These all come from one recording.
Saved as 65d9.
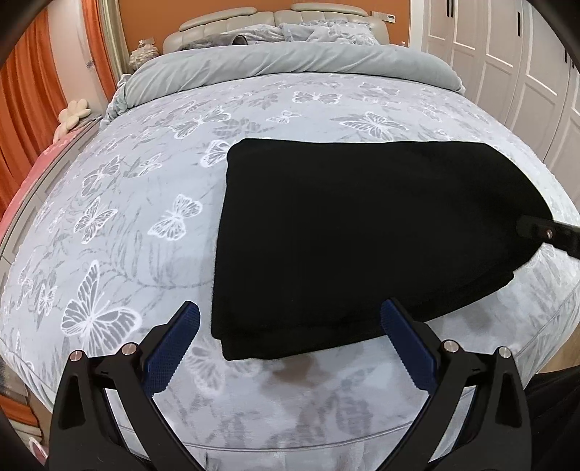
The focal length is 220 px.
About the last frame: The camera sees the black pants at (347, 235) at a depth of 0.162 metres.
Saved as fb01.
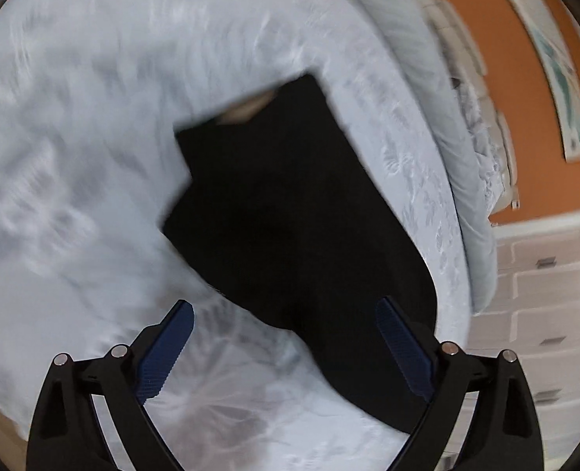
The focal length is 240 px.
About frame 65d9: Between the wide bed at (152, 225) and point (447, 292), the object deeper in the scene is the wide bed at (152, 225).
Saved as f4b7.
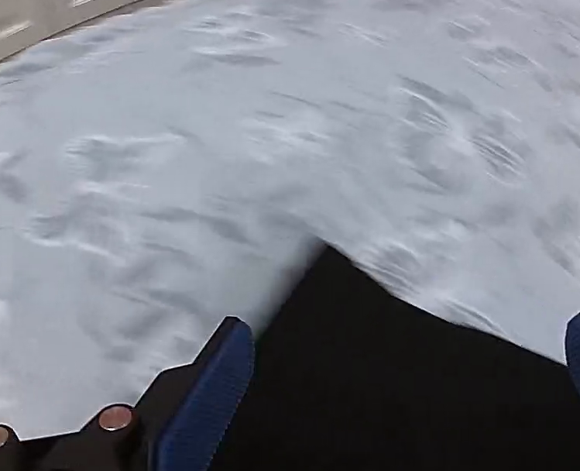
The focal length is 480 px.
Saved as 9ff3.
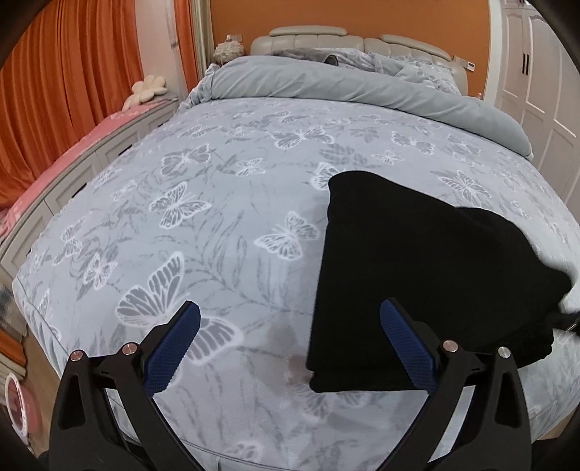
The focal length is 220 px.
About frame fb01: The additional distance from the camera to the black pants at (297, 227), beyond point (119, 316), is 0.091 metres.
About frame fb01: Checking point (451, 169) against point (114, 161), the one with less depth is point (114, 161).
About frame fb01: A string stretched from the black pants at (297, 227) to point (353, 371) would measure 0.165 metres.
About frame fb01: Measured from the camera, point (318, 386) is 0.204 metres away.
